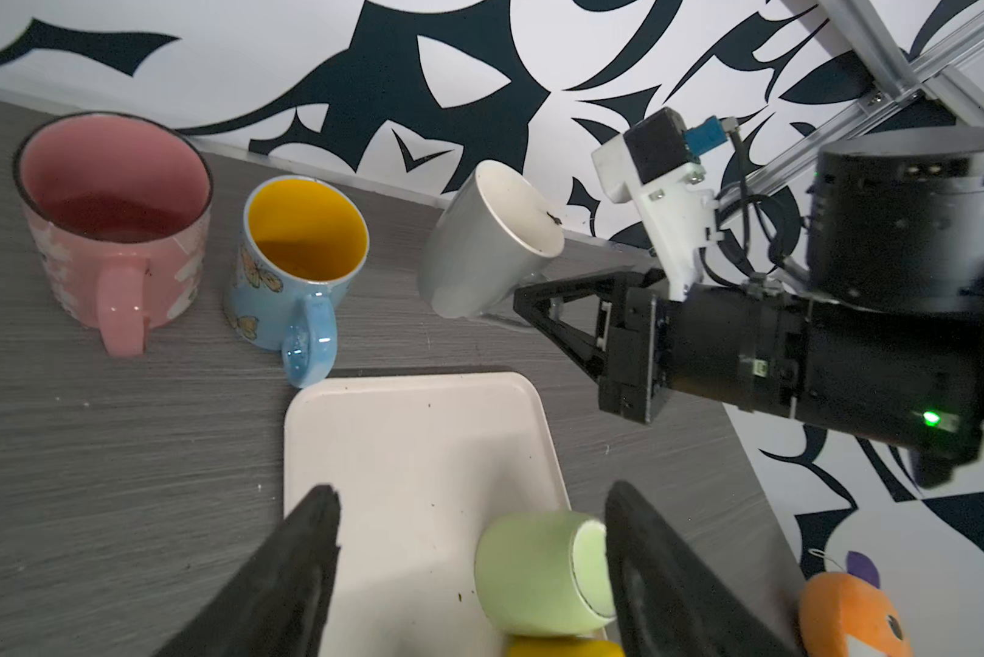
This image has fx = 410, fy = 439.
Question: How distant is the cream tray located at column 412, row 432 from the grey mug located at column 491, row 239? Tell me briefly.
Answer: Roughly 205 mm in a straight line.

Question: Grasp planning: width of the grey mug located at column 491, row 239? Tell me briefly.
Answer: Best guess: 67 mm.

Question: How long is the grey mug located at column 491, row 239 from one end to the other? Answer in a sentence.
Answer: It's about 113 mm long.

